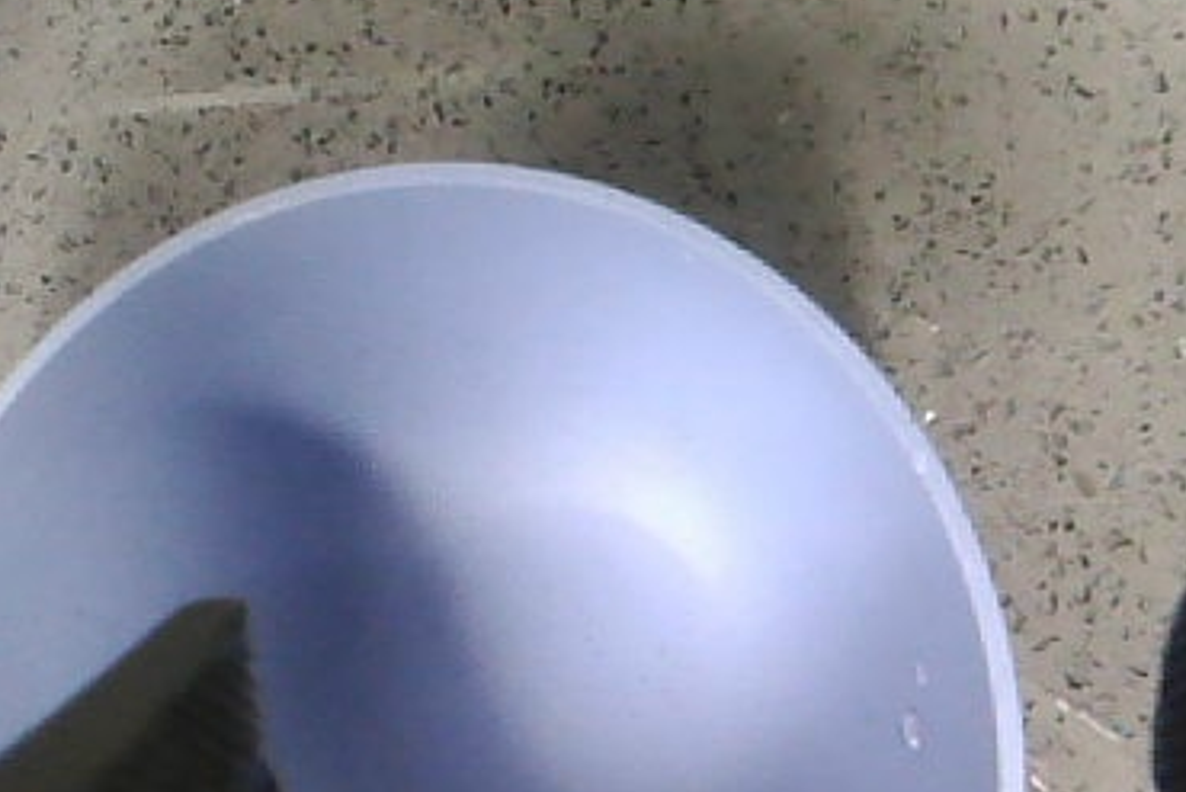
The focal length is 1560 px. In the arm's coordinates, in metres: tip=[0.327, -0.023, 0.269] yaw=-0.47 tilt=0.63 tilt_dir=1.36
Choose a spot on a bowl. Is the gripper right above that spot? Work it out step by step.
Bowl: pixel (642, 742)
Spot straight below the gripper: (868, 681)
Offset right in the picture ≈ -0.039 m
Offset up in the picture ≈ -0.009 m
Picture right, in the arm's axes = (cos(yaw), sin(yaw)) = (cos(-0.47), sin(-0.47)) = (0.892, -0.453)
Picture up, in the arm's axes = (-sin(yaw), cos(yaw)) = (0.453, 0.892)
Move = offset right × picture right + offset up × picture up = -0.039 × (0.892, -0.453) + (-0.009) × (0.453, 0.892) = (-0.039, 0.010) m
Goal = tip + move = (0.327, -0.023) + (-0.039, 0.010) = (0.288, -0.013) m
Length of the move = √((-0.039)² + 0.010²) = 0.040 m
Lined up (within 0.02 m)? 0.040 ≥ 0.02, so no
